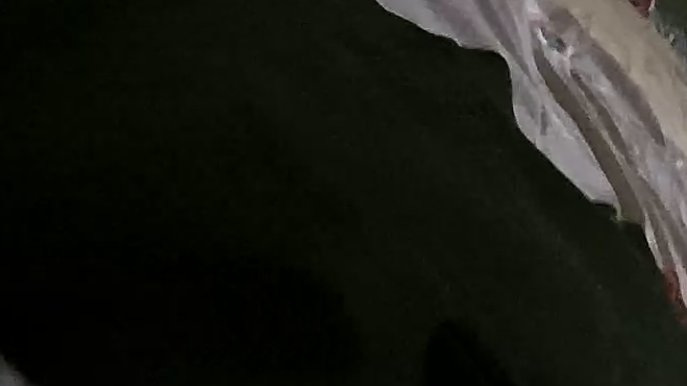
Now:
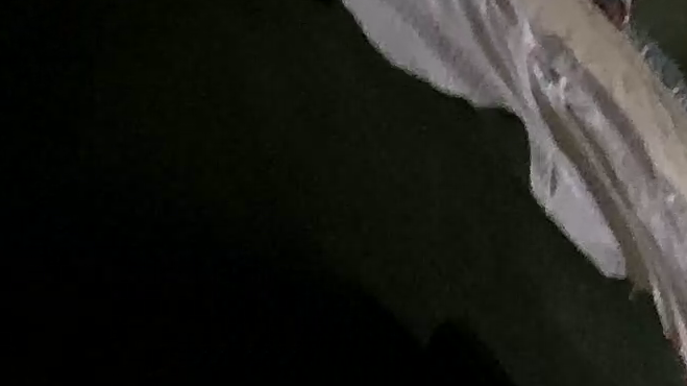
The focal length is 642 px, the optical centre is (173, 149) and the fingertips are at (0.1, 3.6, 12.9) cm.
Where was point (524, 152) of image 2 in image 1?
[508, 91]
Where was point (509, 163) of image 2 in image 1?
[495, 104]
